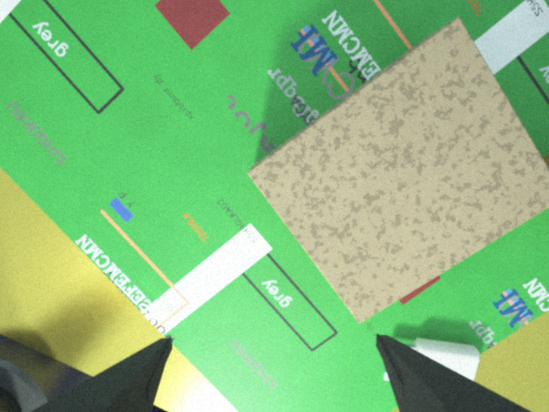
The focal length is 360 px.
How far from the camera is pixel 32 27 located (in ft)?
0.737

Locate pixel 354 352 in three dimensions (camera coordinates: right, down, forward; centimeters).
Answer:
(5.8, 10.6, 26.3)

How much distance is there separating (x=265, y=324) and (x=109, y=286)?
115mm

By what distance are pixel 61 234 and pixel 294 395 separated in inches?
8.08

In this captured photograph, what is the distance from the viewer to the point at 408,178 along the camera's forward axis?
0.192 m

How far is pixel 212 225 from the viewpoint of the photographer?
247 millimetres

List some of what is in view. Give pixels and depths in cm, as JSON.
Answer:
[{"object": "box", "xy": [407, 173], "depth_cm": 19.1}]

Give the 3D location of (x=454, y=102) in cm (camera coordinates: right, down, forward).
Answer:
(9.0, -5.2, 18.3)

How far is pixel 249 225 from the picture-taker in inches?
9.68

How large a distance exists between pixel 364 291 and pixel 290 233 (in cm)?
6.4

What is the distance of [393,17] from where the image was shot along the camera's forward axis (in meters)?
0.215

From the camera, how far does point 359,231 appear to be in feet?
0.653

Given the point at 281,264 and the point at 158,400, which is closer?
the point at 281,264

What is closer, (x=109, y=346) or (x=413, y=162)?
(x=413, y=162)

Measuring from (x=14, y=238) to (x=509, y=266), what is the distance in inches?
13.45

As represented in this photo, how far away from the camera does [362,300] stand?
0.681 ft

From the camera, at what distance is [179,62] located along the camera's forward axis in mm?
225
